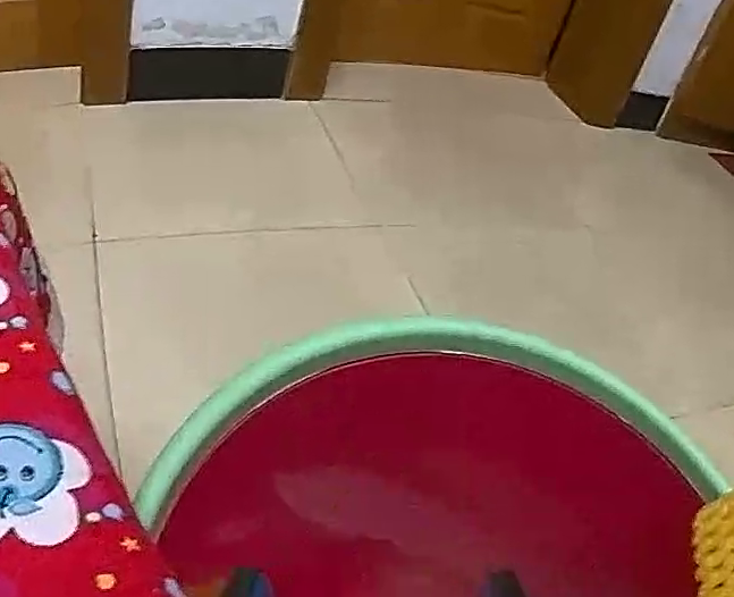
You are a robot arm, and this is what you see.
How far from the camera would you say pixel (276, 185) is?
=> Depth: 1.294 m.
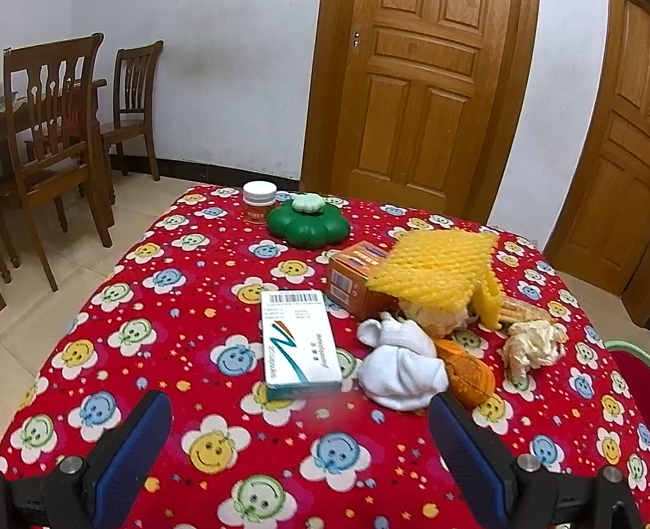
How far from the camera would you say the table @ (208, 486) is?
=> Depth: 0.147 m.
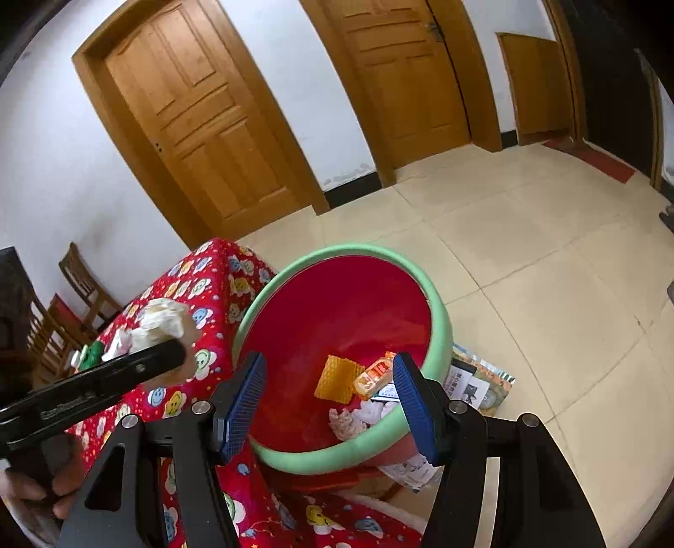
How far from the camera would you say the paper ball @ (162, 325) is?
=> Depth: 0.140 m.
